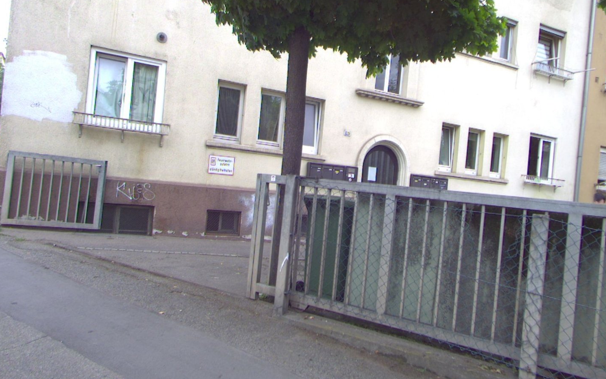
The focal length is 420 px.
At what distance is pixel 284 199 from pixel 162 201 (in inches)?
163

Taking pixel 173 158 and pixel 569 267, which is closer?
pixel 569 267

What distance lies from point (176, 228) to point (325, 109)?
3.75 meters

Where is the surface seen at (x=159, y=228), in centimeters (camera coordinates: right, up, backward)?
(-255, -65, -758)

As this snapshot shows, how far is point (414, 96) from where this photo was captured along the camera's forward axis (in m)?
9.62

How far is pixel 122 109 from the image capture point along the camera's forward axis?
7402 millimetres

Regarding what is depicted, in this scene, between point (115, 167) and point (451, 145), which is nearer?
point (115, 167)

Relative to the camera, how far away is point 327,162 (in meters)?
8.93

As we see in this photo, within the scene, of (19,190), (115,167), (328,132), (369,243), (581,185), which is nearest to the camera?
(369,243)

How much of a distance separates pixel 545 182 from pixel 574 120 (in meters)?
2.16

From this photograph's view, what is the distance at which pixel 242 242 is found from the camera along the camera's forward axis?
8.16 meters

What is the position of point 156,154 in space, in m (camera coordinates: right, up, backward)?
(-2.61, 0.60, -7.59)

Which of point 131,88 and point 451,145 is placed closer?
point 131,88

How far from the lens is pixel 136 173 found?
7.51 meters

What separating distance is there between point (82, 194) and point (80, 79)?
72.2 inches

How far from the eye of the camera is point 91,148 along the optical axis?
719 cm

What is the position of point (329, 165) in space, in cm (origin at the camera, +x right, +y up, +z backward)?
(56, 50, -875)

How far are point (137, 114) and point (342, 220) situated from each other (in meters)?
5.37

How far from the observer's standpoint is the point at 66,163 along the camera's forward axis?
22.8 feet

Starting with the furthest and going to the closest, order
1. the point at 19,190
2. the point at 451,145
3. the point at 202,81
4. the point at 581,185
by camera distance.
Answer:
the point at 581,185 > the point at 451,145 > the point at 202,81 > the point at 19,190

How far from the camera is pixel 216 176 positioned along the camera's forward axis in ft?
26.4

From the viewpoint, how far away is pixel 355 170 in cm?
907

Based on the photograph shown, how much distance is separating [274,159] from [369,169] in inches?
91.8
